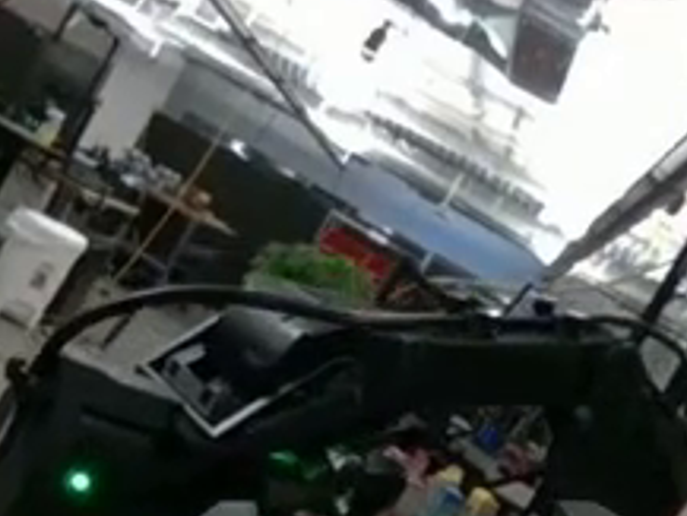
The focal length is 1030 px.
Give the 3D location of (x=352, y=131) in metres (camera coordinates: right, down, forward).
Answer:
(0.046, -0.650, 5.499)

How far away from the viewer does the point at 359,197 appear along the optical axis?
18.221 ft

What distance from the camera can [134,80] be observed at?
575.4 cm

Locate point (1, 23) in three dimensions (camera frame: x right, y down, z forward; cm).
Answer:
(-190.3, -128.7, 583.2)

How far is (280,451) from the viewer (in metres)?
0.416

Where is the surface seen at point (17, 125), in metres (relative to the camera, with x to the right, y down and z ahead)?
(-1.809, -0.725, 5.760)

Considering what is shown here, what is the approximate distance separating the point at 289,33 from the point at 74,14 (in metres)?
1.239

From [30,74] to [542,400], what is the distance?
5.700 meters

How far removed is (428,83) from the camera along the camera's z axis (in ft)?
17.639

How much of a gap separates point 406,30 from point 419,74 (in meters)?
0.232

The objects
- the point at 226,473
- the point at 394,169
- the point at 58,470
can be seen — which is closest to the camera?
the point at 58,470

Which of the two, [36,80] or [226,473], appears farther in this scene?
[36,80]

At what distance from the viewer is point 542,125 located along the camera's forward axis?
17.367ft

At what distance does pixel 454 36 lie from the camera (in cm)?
524.9

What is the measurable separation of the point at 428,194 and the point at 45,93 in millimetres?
2197

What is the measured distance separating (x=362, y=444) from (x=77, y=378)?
135 millimetres

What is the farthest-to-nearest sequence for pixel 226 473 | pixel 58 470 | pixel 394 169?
1. pixel 394 169
2. pixel 226 473
3. pixel 58 470

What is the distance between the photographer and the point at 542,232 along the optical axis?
5.333m

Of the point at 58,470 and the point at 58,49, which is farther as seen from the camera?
the point at 58,49

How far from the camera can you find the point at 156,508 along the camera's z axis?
394 millimetres

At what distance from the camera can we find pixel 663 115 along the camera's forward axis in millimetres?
4970

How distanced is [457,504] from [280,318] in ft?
4.772

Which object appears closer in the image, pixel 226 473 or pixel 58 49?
pixel 226 473
